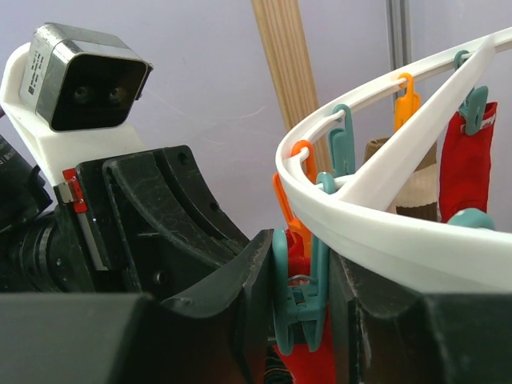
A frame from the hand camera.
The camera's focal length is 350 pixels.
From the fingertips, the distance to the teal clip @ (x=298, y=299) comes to 2.7 centimetres.
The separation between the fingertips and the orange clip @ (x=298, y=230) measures 1.3 centimetres.
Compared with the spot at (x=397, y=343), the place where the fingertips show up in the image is higher.
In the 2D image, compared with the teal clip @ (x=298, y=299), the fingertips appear higher.
